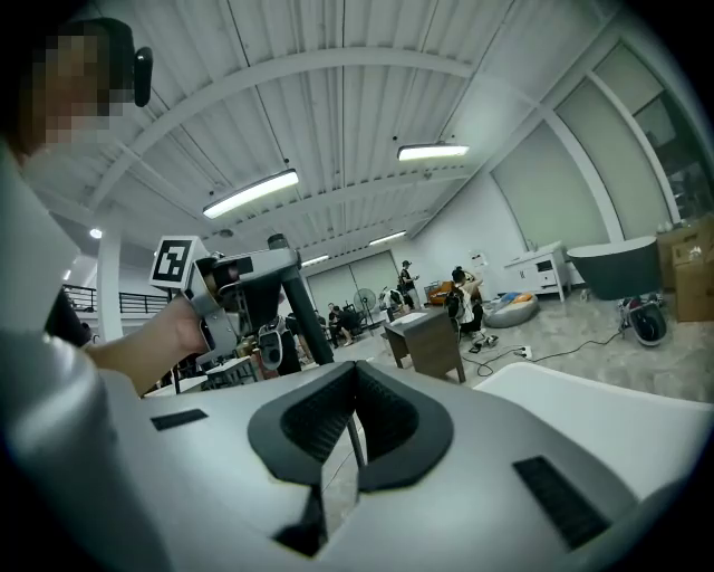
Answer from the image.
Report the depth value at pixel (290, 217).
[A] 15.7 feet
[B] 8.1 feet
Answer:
B
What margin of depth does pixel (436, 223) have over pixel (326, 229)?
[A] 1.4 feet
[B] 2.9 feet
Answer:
B
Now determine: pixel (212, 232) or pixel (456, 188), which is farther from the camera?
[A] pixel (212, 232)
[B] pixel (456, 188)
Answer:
B
